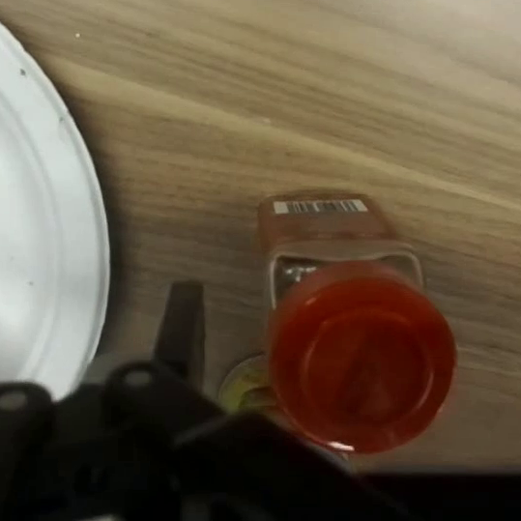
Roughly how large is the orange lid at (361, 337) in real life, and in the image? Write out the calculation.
Actual span ≈ 4.6 cm
Edge pixels: (361, 261), (361, 451)
Span in pixels = 451 − 261 = 190 px
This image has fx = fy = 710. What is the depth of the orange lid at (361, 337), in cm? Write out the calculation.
Distance from the camera = focal length × actual span ÷ span in pixels = 710 × 4.6 ÷ 190 = 17.2 cm
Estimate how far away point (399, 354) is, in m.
0.163
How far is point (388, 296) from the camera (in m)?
0.160
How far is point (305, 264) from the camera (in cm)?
18.4
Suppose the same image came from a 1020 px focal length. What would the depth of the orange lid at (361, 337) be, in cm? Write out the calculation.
Distance from the camera = focal length × actual span ÷ span in pixels = 1020 × 4.6 ÷ 190 = 24.7 cm
